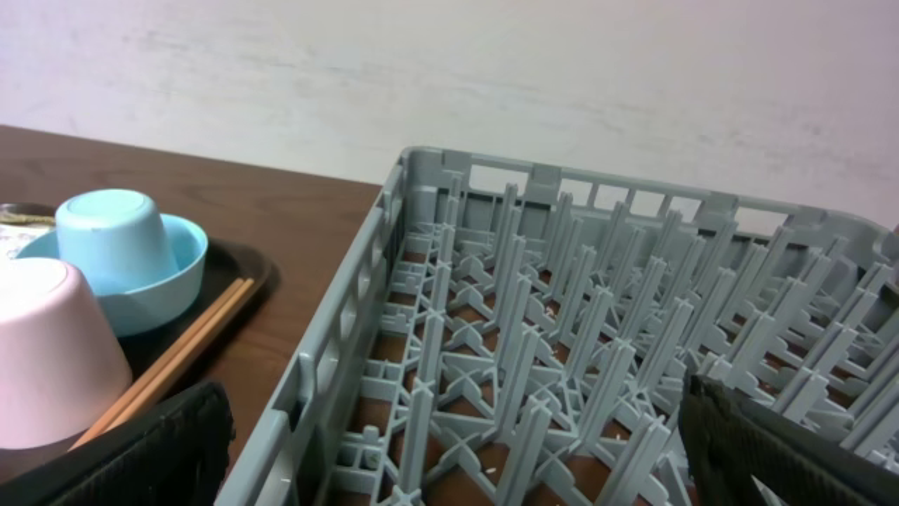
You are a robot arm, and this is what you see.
### Advance the TCP 0.061 m along its approach direction: would it remain short of the bowl located at (x=63, y=364)?
Yes

### The grey rack located at (x=447, y=380) — how far ahead of the fingertips along the approach axis? Measure in m. Tell me briefly.
About 0.176 m.

### Looking at the image, how far left or right of the fingertips is the bowl located at (x=63, y=364)? Measure in m. Tell me briefly.
0.200 m left.

